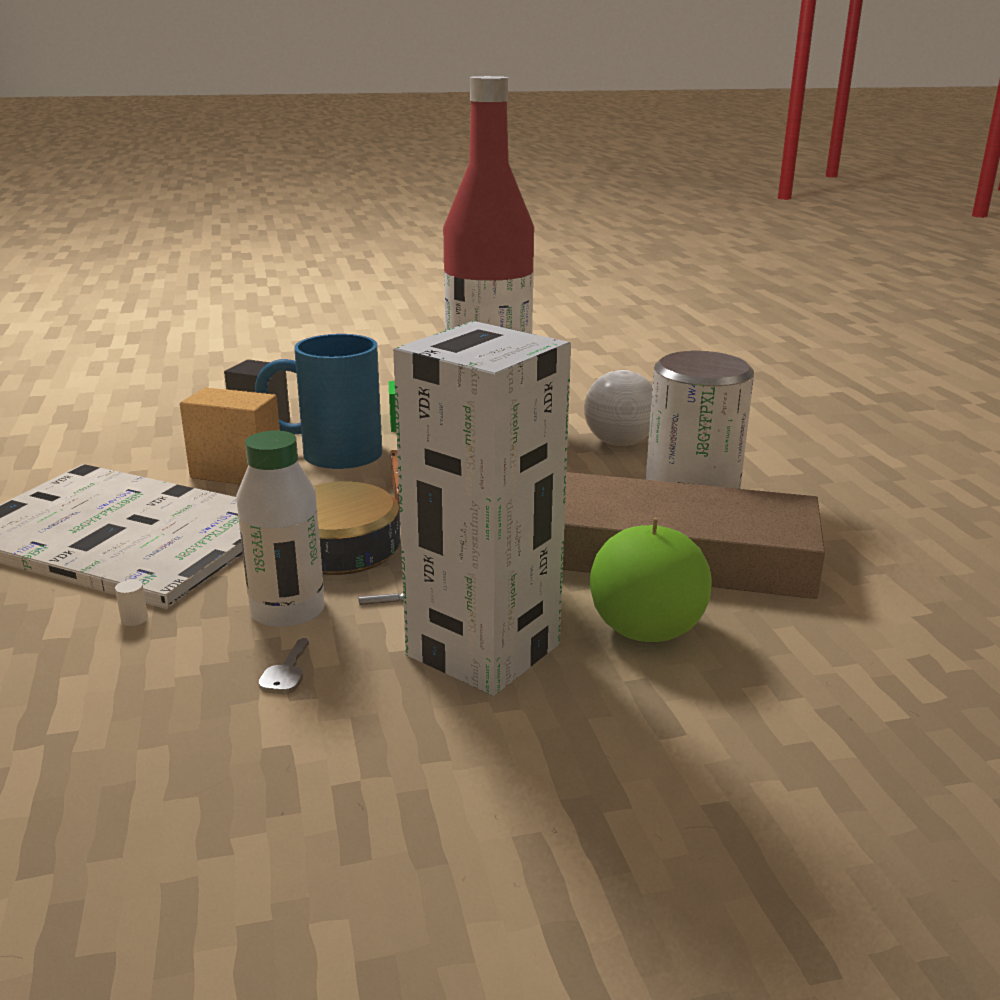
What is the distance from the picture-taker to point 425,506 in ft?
1.801

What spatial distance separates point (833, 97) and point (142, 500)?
15.713 ft

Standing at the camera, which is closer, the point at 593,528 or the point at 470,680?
the point at 470,680

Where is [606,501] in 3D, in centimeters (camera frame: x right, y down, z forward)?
(7.5, 0.1, 71.6)

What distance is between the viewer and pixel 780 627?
63.6 centimetres

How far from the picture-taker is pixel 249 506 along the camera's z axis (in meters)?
0.601

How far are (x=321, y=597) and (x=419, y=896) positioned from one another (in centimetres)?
24.7

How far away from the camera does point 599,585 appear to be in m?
0.601

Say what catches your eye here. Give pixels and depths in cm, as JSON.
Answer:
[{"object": "bottle", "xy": [279, 533], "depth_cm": 60.5}, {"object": "box", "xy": [482, 498], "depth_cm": 52.1}]

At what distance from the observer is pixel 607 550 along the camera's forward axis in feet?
1.988

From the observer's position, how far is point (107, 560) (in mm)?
686

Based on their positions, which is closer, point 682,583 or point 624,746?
point 624,746

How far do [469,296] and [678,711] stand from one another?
41.4cm

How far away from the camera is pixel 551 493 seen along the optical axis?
560mm

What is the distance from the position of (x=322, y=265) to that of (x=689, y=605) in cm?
110.4

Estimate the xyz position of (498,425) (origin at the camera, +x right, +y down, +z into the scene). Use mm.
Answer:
(-1, -37, 501)

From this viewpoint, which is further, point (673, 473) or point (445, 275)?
point (445, 275)

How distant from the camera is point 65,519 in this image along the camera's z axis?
0.741m
